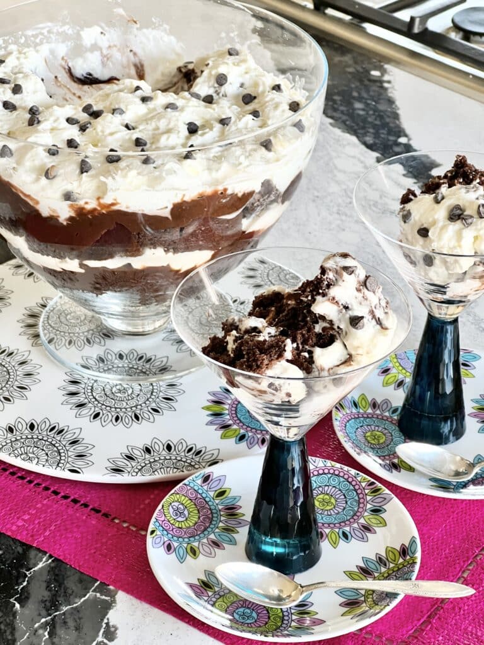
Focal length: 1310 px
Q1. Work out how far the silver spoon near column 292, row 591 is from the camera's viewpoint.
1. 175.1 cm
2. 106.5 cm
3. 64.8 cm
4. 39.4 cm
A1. 3

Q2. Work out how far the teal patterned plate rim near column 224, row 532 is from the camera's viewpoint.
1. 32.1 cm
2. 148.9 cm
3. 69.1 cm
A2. 3

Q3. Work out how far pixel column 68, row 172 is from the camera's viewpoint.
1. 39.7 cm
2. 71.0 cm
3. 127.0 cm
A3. 2

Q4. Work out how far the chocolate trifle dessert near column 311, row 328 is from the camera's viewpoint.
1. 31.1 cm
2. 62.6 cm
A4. 2

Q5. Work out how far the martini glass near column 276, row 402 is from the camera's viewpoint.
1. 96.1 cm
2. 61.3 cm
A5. 2

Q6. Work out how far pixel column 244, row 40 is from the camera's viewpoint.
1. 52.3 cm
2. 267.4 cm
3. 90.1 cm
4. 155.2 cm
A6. 3

